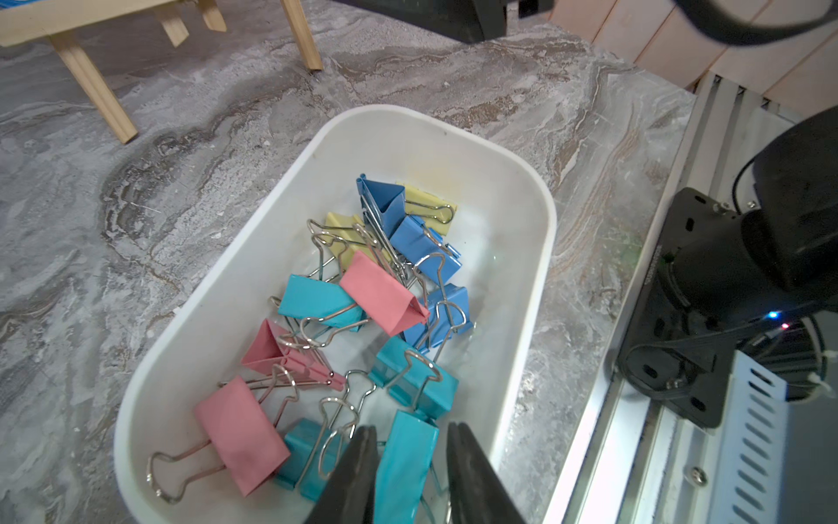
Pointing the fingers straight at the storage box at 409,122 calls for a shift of 0 centimeters left and 8 centimeters up.
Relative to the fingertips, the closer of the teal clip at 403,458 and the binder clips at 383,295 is the teal clip.
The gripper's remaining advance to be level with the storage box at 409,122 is 17 centimeters.
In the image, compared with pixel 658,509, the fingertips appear higher.
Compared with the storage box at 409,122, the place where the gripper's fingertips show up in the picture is lower.
